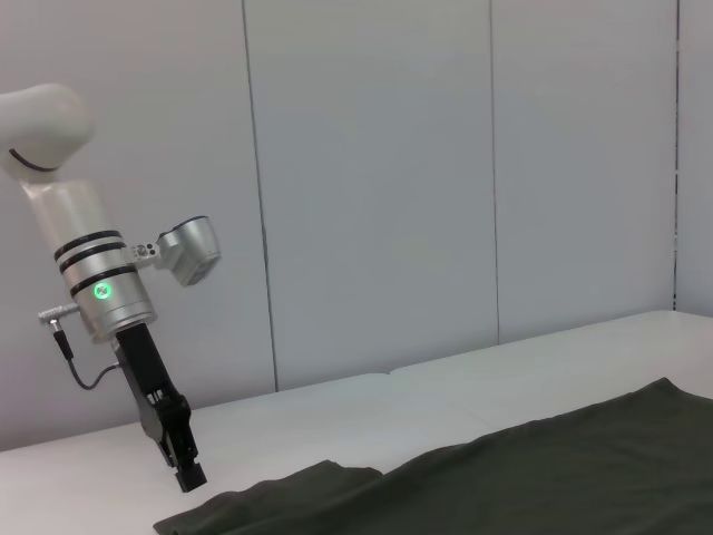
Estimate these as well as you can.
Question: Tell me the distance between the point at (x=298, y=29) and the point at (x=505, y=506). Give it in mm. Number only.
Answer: 636

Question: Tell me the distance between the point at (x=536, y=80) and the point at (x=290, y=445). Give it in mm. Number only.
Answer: 686

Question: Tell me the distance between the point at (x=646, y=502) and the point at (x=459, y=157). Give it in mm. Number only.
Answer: 597

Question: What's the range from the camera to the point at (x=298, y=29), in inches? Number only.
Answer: 35.0

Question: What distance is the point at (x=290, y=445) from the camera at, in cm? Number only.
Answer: 75.7

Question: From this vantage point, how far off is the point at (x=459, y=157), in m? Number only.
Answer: 1.034

